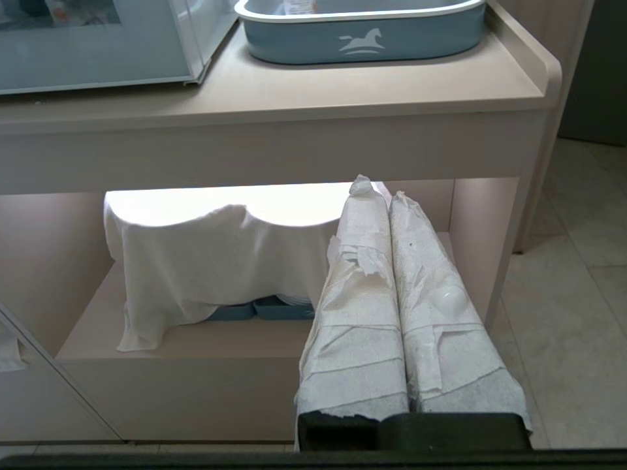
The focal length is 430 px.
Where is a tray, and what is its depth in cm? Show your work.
Pixel: (361, 42)
Endpoints: (246, 32), (483, 32)
Size in pixels = 483 - 246 = 237 px
Real size ≈ 31.4 cm
Distance from the camera = focal length × real size / size in pixels = 430 × 31.4 / 237 = 57.0 cm
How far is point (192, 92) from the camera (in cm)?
51.1
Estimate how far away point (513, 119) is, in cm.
47.0
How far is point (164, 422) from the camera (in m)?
0.998
